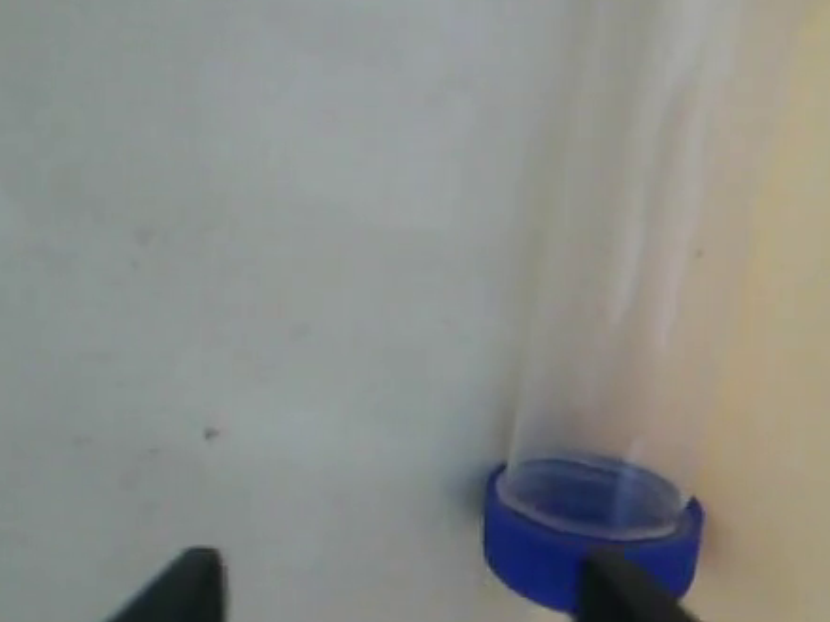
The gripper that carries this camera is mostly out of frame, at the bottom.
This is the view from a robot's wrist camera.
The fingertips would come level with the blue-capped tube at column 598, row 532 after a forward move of 1.0in.
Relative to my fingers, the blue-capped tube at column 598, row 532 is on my right.
